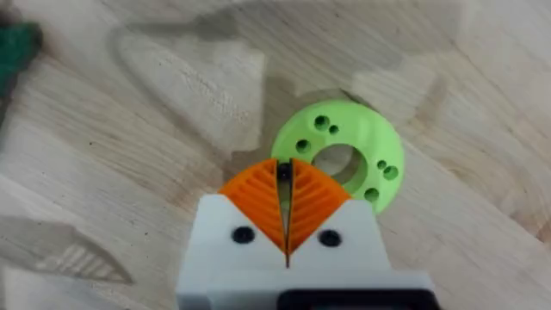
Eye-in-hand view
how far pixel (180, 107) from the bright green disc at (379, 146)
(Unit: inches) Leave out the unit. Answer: 5
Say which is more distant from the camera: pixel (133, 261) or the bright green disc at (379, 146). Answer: pixel (133, 261)
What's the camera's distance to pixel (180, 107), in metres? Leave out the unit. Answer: 0.21
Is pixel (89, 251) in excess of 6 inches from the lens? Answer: yes
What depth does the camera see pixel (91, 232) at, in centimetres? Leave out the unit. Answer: 23
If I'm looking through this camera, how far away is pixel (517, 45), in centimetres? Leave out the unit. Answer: 21
